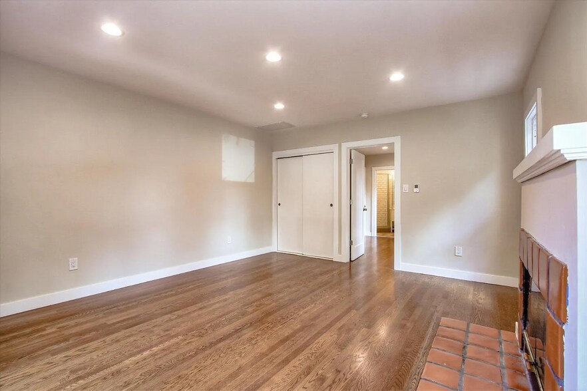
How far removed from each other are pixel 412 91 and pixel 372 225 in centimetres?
489

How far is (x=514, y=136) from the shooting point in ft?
10.7

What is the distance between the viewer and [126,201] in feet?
10.7

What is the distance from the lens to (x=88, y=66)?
2.65m

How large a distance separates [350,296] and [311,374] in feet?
4.56

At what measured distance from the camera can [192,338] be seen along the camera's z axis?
205 centimetres

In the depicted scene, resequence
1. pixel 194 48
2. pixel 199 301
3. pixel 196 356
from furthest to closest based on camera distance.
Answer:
1. pixel 199 301
2. pixel 194 48
3. pixel 196 356

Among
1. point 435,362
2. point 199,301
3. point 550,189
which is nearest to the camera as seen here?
point 550,189

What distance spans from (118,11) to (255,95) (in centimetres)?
168

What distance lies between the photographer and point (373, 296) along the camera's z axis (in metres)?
2.93

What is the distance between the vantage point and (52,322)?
7.57 feet

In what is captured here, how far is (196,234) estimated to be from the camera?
13.2ft

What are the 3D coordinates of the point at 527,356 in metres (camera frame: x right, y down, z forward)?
(1.22, 0.84, 1.40)

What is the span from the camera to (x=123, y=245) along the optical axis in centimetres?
322

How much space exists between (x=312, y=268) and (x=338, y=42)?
303 centimetres

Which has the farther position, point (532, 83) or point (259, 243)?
point (259, 243)

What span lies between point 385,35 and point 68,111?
3.17 metres

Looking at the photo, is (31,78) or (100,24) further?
(31,78)

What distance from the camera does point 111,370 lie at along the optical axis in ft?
5.45

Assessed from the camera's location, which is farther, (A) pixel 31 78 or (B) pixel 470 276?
(B) pixel 470 276

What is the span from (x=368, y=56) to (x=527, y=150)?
224 cm

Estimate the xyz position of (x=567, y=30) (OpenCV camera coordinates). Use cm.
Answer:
(158, -96, 156)

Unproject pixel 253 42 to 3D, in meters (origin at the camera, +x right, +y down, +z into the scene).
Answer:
(-0.32, -1.26, 2.21)
